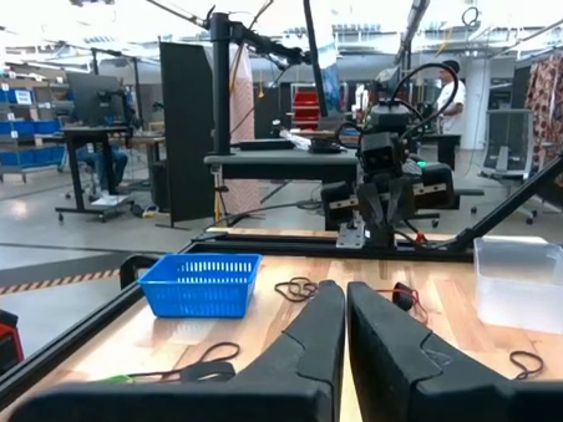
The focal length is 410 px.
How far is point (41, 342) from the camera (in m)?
2.030
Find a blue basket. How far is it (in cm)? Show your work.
Pixel: (198, 285)
Opposite edges: (141, 285), (253, 285)
Apparent size = 253 − 141 = 112 px
Real size ≈ 14.7 cm
Distance = focal length × real size ÷ apparent size = 410 × 14.7 ÷ 112 = 53.8 cm
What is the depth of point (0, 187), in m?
5.271
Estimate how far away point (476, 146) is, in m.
4.729
